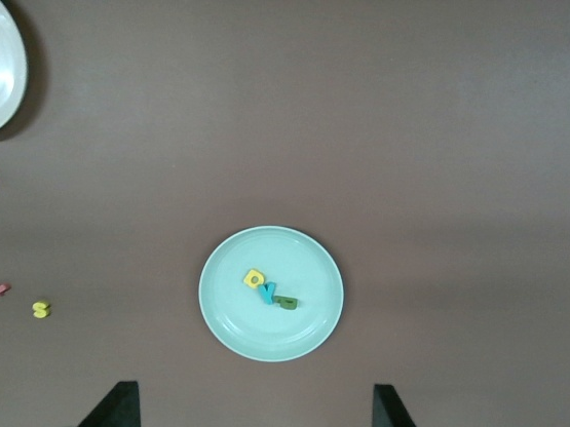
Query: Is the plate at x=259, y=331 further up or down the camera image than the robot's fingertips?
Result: In the camera image, the plate at x=259, y=331 appears further up.
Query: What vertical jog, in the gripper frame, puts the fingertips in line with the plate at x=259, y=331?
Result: Shift 0.110 m down.
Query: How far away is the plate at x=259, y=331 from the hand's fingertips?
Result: Looks like 0.424 m.
